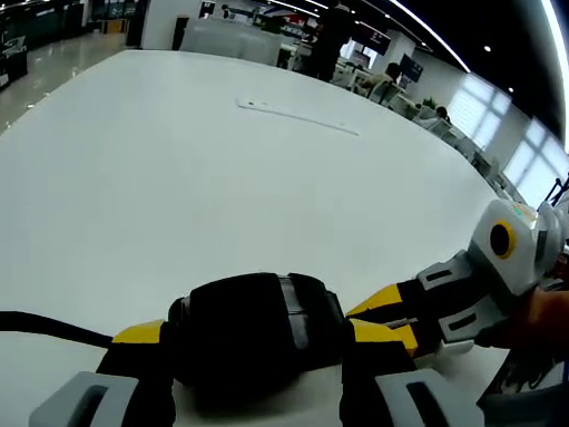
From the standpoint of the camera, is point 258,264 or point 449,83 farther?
point 449,83

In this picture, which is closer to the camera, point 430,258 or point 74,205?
point 74,205

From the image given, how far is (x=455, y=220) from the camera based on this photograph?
0.431 m

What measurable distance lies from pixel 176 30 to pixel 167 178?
16.378ft

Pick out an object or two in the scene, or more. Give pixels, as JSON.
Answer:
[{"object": "thin black strap", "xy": [26, 326]}]

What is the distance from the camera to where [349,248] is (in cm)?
24.8

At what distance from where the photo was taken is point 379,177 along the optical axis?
0.405 meters

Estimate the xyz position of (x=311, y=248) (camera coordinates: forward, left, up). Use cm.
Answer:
(23.0, -2.6, -3.4)

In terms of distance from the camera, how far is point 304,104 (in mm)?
570

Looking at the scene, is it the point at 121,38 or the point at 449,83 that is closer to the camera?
the point at 121,38

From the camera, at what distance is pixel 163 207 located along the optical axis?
19.8cm

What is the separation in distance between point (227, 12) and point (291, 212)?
240.24 inches

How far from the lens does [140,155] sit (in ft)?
0.771

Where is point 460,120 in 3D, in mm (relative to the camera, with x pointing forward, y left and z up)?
(3995, -4119, 2063)

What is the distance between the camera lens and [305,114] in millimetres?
511

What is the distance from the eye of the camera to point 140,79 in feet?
1.301

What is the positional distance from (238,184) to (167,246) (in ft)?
0.369

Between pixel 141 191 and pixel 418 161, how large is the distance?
0.692 meters
